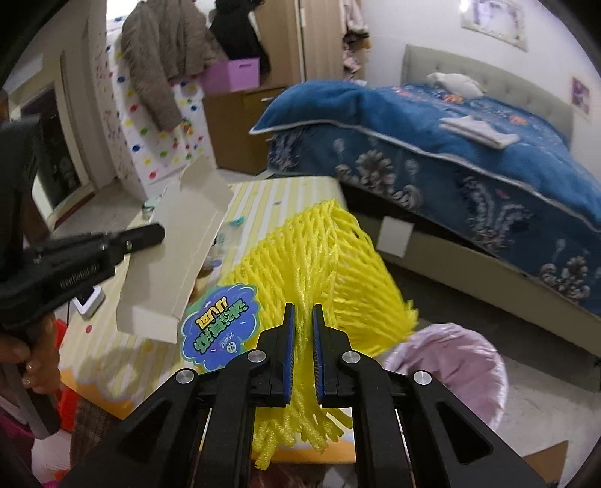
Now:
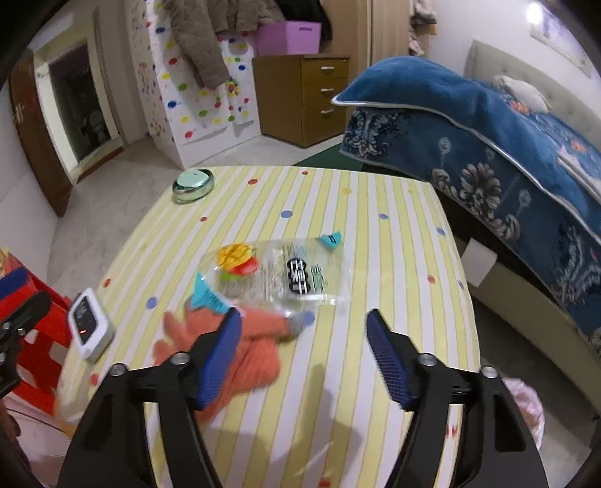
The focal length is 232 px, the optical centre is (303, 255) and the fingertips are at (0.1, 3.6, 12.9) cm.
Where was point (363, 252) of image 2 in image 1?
[257, 226]
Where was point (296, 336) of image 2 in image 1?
[201, 294]
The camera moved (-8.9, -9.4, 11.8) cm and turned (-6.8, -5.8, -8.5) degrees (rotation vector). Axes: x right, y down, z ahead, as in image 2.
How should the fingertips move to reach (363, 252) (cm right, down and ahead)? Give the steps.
Same point in image 1: (257, 226)
Lens distortion: small
Corrected for the turn = (257, 226) rotated by (6.8, 5.8, 8.5) degrees = (287, 193)
Disparity in x = 287 - 363 = -76 px
Pixels from centre = 287 - 303 = -16 px
Depth = (focal length * move right - pixels from centre * move ahead) / disparity = (232 * (-8.9) - (-16) * 11.8) / (-76) = (-2064.8 - (-188.8)) / (-76) = -1876 / (-76) = 24.7 cm
Right of the camera = (x - centre x) * depth / focal length = (363 - 303) * 24.7 / 232 = 6.4 cm
Down from the camera = (y - centre y) * depth / focal length = (252 - 255) * 24.7 / 232 = -0.3 cm
Offset = (right, down, depth) - fingertips = (6.4, -0.3, 24.7) - (0.1, 3.6, 12.9) = (6.3, -3.9, 11.8) cm
If I closed now, would that point be between the fingertips? no
